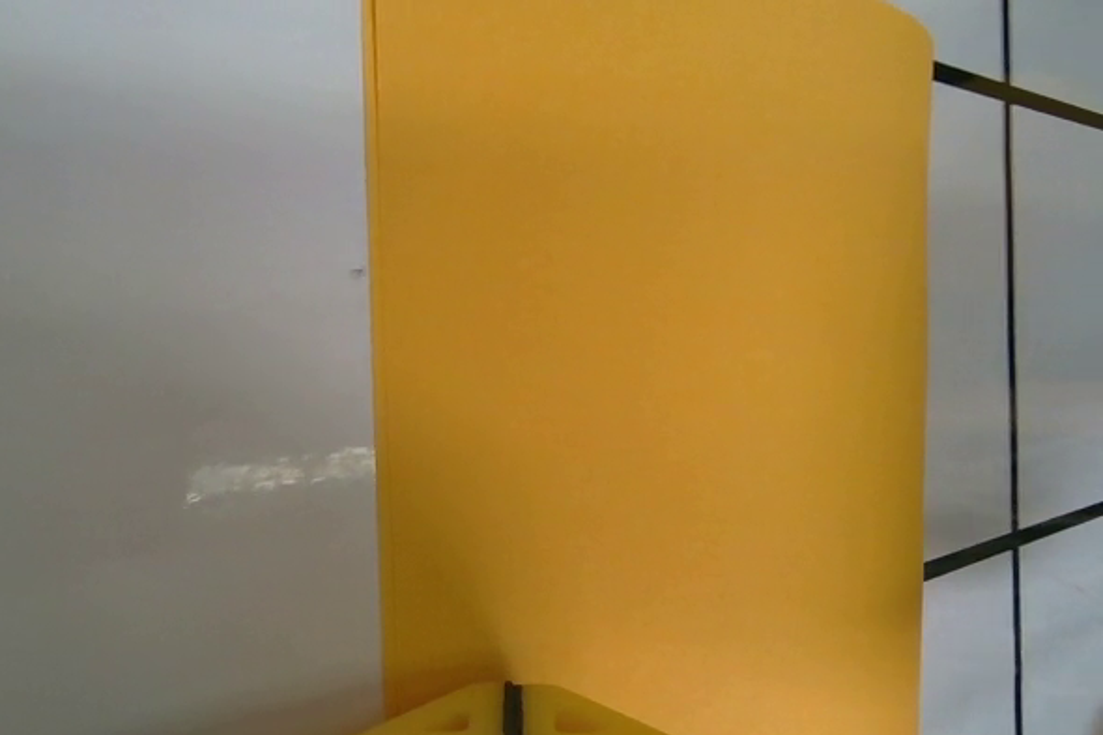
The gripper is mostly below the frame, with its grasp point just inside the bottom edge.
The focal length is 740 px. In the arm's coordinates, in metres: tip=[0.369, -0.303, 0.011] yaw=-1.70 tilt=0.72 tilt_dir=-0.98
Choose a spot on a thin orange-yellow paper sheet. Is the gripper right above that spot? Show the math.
Thin orange-yellow paper sheet: at (647, 210)
Spot straight below the gripper: (497, 714)
Error right in the picture ≈ 0.025 m
Error up in the picture ≈ 0.070 m
Picture right, in the arm's axes = (cos(yaw), sin(yaw)) = (cos(-1.70), sin(-1.70)) = (-0.129, -0.992)
Picture up, in the arm's axes = (-sin(yaw), cos(yaw)) = (0.992, -0.129)
Move = error right × picture right + error up × picture up = 0.025 × (-0.129, -0.992) + 0.070 × (0.992, -0.129) = (0.066, -0.034) m
Goal = tip + move = (0.369, -0.303) + (0.066, -0.034) = (0.435, -0.337) m
Length of the move = √(0.066² + (-0.034)²) = 0.074 m
Lined up (within 0.02 m)? 0.074 ≥ 0.02, so no
